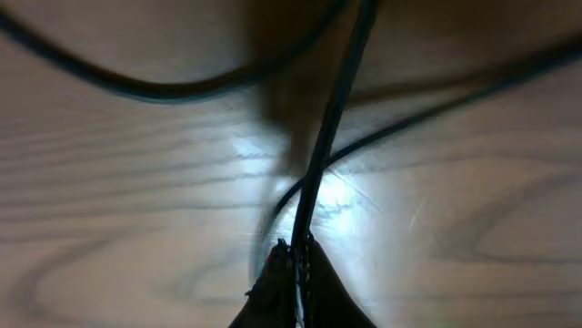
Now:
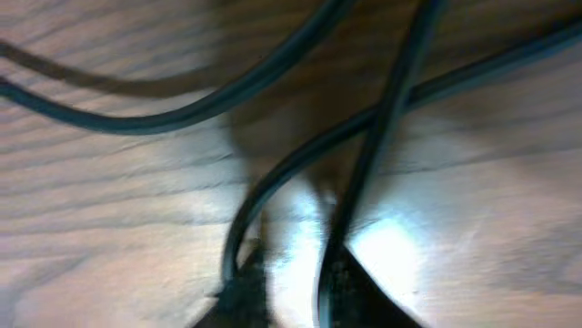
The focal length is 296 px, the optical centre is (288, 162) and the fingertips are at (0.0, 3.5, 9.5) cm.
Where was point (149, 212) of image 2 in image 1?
[175, 200]
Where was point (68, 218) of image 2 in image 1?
[103, 204]
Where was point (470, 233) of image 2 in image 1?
[413, 217]
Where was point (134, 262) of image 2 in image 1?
[156, 241]
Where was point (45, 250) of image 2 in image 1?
[77, 232]
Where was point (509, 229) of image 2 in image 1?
[440, 214]
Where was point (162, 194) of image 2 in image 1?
[188, 185]
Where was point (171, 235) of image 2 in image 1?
[192, 218]
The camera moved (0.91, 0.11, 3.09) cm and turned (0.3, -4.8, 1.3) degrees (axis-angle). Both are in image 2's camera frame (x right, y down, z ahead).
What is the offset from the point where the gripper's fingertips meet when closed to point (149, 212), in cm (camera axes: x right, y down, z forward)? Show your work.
Match in image 1: (175, 200)
Lens distortion: small
Corrected for the turn = (175, 200) rotated by (-0.3, 4.8, -1.3) degrees = (203, 203)
Parallax in x = 203 - 149 = 54 px
Pixels from centre = 203 - 288 = -85 px
Depth = (focal length × move right - pixels from centre × move ahead) / parallax = (296 × 0.91 - (-85) × 3.09) / 54 = (269.36 - (-262.65)) / 54 = 532.01 / 54 = 9.9 cm
Right of the camera = (x - centre x) × depth / focal length = (149 - 288) × 9.9 / 296 = -4.6 cm
Down from the camera = (y - centre y) × depth / focal length = (212 - 162) × 9.9 / 296 = 1.7 cm
Offset = (right, down, depth) - fingertips = (-4.6, 1.7, 9.9) - (0.0, 3.5, 9.5) = (-4.6, -1.8, 0.4) cm
Between the fingers? maybe
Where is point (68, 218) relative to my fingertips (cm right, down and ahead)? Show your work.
Match in image 1: (103, 204)
Lens distortion: small
Corrected for the turn = (103, 204) rotated by (-0.3, 4.8, -1.3) degrees = (137, 207)
Parallax in x = 137 - 68 = 69 px
Pixels from centre = 137 - 288 = -151 px
Depth = (focal length × move right - pixels from centre × move ahead) / parallax = (296 × 0.91 - (-151) × 3.09) / 69 = (269.36 - (-466.59)) / 69 = 735.95 / 69 = 10.7 cm
Right of the camera = (x - centre x) × depth / focal length = (68 - 288) × 10.7 / 296 = -8.0 cm
Down from the camera = (y - centre y) × depth / focal length = (218 - 162) × 10.7 / 296 = 2.0 cm
Offset = (right, down, depth) - fingertips = (-8.0, 2.0, 10.7) - (0.0, 3.5, 9.5) = (-8.0, -1.5, 1.2) cm
Between the fingers? no
